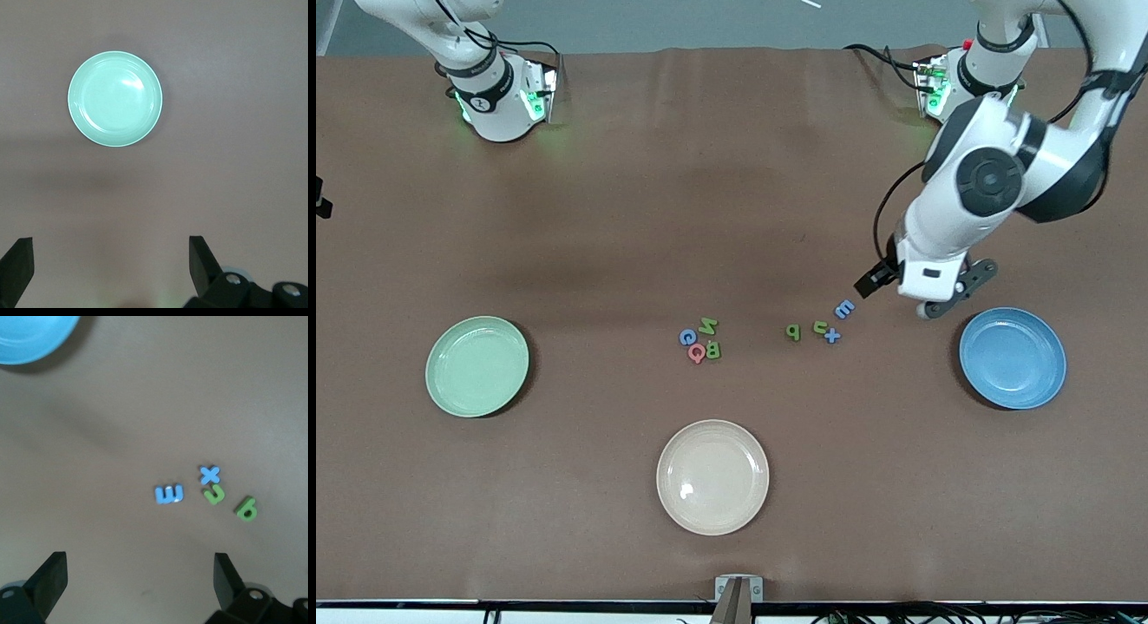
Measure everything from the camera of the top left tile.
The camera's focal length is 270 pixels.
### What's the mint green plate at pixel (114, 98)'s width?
19.9 centimetres

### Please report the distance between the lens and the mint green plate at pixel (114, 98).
57.2 centimetres

